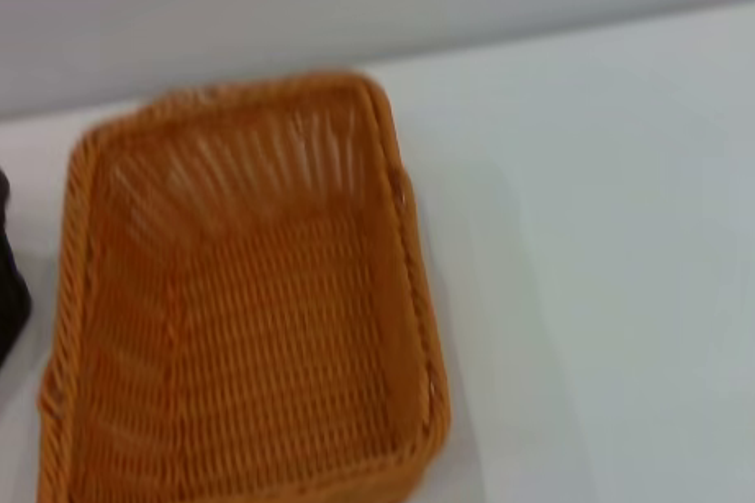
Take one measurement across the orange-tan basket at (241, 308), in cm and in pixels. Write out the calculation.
Actual size ≈ 19.0 cm
Edge pixels: (54, 343), (428, 290)
Size in pixels = √((428 − 54)² + (343 − 290)²) = 378 px
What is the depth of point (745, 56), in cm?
71.8
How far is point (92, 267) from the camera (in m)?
0.548
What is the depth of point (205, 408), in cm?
56.6
